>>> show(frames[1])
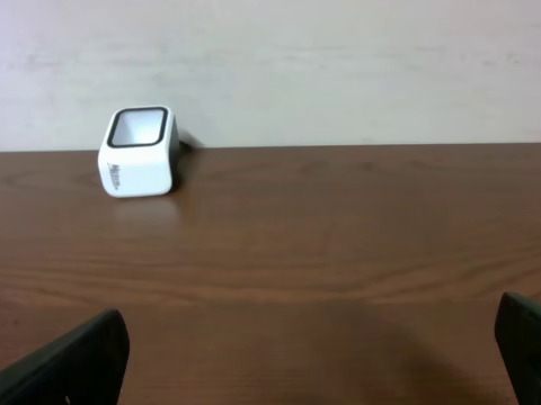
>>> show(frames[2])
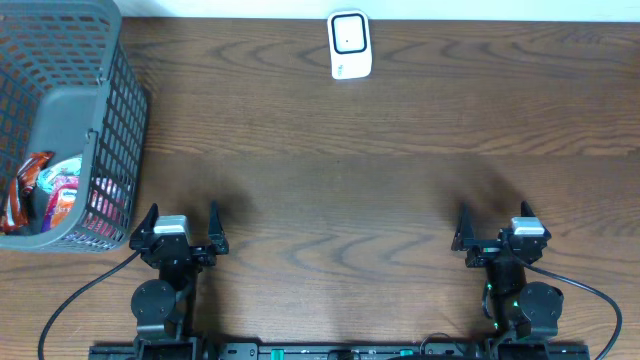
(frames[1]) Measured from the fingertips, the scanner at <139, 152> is 427 millimetres away.
